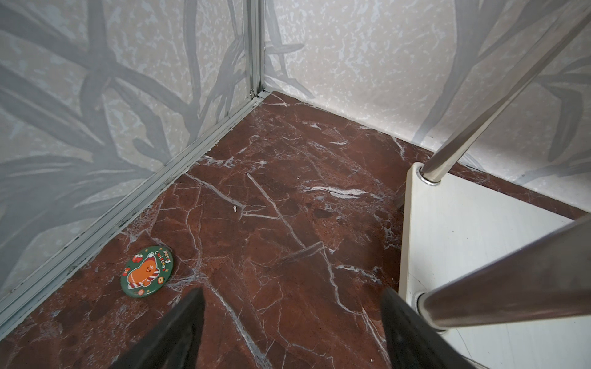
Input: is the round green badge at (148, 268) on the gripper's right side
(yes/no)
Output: No
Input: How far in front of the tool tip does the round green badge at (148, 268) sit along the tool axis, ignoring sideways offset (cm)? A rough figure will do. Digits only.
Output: 10
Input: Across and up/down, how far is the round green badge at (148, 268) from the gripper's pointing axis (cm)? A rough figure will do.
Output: 15 to the left, then 9 down
